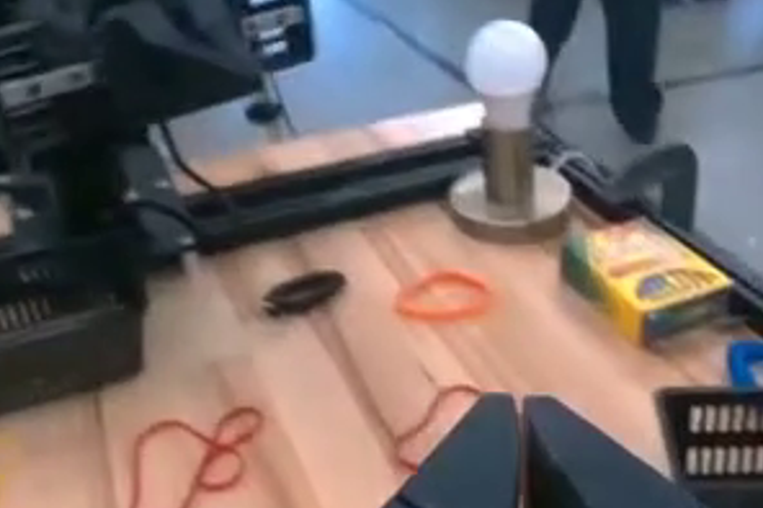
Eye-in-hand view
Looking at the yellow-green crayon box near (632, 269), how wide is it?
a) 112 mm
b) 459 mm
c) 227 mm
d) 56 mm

a) 112 mm

